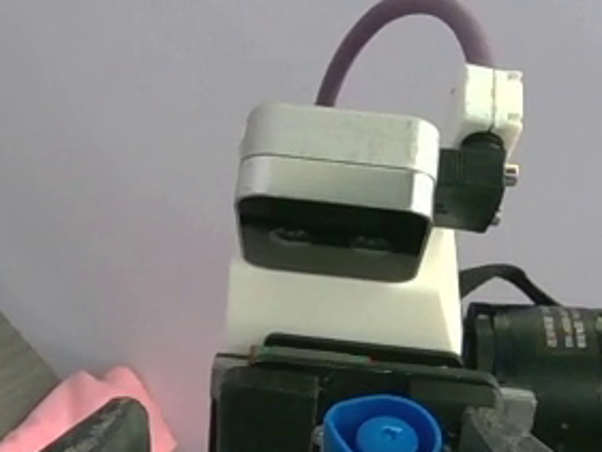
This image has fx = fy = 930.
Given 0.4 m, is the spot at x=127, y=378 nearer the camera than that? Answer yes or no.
no
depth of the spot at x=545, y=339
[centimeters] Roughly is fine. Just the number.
30
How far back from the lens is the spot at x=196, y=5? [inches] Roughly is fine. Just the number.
29
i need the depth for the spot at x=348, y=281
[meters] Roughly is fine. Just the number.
0.22
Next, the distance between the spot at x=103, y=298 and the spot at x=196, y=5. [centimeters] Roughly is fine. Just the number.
26
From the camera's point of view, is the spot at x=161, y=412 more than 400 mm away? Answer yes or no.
yes
